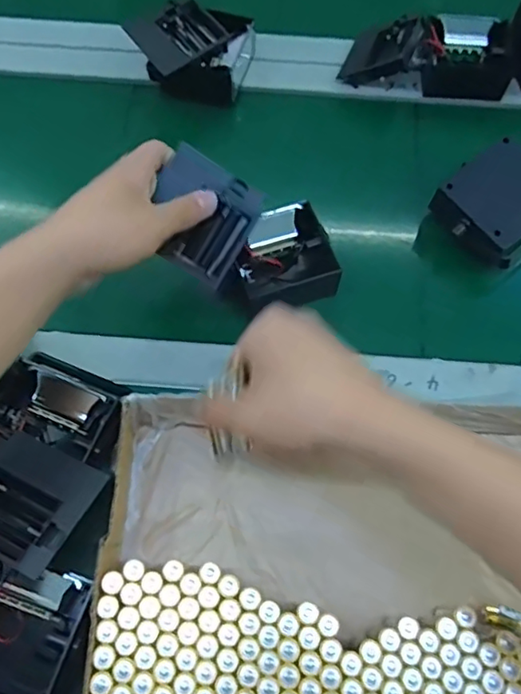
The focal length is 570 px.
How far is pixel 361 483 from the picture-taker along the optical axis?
441 millimetres

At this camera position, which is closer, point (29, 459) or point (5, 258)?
point (5, 258)

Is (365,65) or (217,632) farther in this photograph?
(365,65)

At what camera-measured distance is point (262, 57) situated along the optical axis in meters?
0.642

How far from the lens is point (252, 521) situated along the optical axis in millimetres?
429

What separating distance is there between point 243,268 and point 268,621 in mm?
289

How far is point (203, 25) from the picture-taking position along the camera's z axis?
60.4cm

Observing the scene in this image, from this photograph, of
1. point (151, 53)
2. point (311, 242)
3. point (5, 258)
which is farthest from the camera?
point (151, 53)

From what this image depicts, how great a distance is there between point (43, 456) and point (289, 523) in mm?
188

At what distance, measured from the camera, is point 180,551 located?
414mm

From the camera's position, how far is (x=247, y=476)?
0.441 m

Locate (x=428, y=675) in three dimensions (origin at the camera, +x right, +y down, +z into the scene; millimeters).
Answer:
(102, 200, 345)

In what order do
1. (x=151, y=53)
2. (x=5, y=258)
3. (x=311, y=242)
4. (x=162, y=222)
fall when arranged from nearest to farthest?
(x=5, y=258) < (x=162, y=222) < (x=311, y=242) < (x=151, y=53)

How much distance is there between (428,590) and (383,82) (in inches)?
19.68

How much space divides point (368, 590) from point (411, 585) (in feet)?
0.102

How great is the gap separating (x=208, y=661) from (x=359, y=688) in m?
0.092

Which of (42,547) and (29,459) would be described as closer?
(42,547)

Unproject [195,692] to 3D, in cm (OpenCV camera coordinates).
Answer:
(-3.9, 20.7, 34.0)

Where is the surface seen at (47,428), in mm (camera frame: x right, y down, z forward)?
(-168, 65, 449)

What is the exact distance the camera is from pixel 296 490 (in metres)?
0.441

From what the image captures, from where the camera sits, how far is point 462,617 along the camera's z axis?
1.170 feet

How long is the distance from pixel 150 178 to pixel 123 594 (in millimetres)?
286

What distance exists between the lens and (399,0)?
2.713 feet
